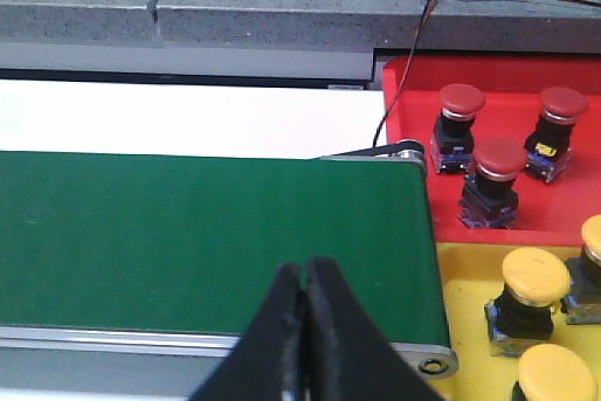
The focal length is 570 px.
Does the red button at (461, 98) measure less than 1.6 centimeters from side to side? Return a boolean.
False
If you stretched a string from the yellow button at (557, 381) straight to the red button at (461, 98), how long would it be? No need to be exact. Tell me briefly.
About 24 centimeters, straight-line.
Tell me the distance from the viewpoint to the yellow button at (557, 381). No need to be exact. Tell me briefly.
The yellow button at (557, 381) sits about 29 centimeters away.
